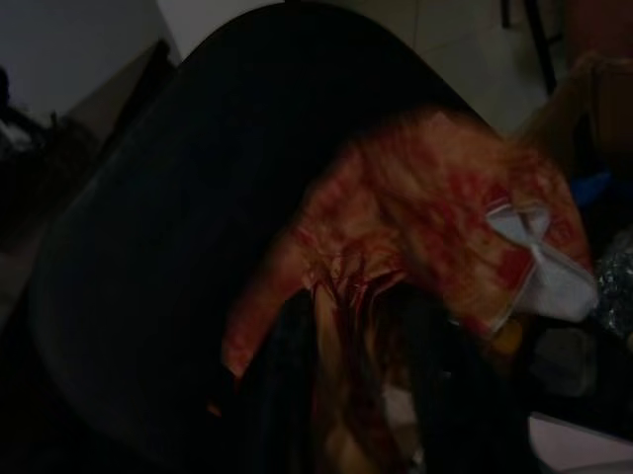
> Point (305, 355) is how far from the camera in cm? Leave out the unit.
8.7
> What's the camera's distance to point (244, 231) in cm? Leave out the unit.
31.8
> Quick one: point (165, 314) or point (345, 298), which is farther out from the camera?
point (165, 314)
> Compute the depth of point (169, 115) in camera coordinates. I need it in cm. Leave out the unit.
30.4
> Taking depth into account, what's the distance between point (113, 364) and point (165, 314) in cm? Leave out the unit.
5.1
